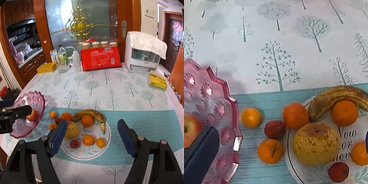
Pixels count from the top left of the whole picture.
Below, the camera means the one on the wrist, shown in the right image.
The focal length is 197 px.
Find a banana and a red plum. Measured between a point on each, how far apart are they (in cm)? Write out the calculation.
Banana: at (341, 97), depth ~ 34.0 cm
Red plum: at (275, 129), depth ~ 30.3 cm
Gap across the image ~ 12.5 cm
Depth gap = 34.0 - 30.3 = 3.7 cm
Straight-line distance = sqrt(gap across the image**2 + depth gap**2) = sqrt(12.5**2 + 3.7**2) = 13.0 cm
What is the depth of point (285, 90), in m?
0.37
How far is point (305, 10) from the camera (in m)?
0.51
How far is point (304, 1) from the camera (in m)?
0.54
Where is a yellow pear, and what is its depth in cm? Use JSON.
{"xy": [316, 144], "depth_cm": 26.0}
